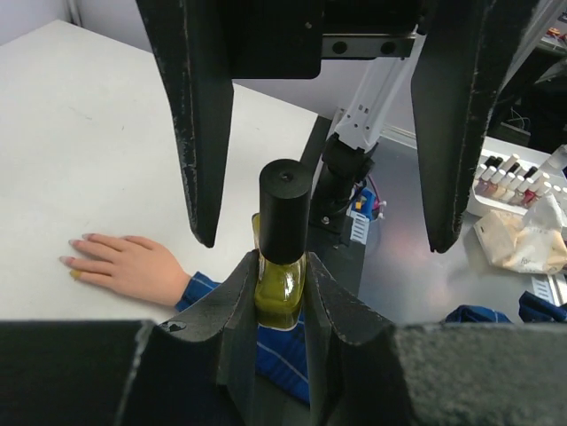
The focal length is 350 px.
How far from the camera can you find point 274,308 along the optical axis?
0.364 feet

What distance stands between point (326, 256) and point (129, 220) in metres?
0.325

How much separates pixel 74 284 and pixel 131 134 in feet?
1.055

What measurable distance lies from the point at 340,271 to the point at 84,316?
0.378m

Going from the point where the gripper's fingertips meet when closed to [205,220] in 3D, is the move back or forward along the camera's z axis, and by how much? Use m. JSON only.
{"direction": "back", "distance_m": 0.032}

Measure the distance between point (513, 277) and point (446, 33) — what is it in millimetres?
695

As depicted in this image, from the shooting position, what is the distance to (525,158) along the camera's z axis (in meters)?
0.855

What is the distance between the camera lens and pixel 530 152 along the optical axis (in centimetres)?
87.3

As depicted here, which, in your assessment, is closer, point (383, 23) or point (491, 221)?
point (383, 23)

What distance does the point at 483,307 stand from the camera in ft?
1.778

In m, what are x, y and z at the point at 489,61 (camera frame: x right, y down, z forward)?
(0.054, -0.041, 0.091)

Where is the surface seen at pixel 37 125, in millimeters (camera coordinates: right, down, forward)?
(-455, -170, 631)

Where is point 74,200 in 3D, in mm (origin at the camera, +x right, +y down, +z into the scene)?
(-337, -29, 551)

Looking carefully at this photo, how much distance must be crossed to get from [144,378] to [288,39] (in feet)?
0.450

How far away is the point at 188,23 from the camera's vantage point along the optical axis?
9.4 cm

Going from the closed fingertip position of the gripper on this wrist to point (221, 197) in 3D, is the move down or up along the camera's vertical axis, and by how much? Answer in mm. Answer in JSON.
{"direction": "up", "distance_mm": 25}

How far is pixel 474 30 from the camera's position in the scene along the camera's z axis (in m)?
0.090

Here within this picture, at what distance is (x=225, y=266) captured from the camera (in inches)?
21.23

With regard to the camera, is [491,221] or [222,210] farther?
[491,221]

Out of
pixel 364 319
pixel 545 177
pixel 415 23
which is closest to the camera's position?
pixel 364 319

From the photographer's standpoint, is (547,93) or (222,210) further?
(547,93)

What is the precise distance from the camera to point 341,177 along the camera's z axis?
1.983 ft

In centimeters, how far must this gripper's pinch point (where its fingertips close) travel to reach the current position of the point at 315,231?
47.0

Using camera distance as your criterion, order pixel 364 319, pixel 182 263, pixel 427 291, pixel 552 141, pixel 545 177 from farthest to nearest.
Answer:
pixel 552 141 > pixel 545 177 > pixel 427 291 > pixel 182 263 > pixel 364 319

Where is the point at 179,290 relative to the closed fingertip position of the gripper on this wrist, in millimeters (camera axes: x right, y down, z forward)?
(-137, 77, 305)

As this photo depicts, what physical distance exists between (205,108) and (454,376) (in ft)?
0.330

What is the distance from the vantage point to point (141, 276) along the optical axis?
462mm
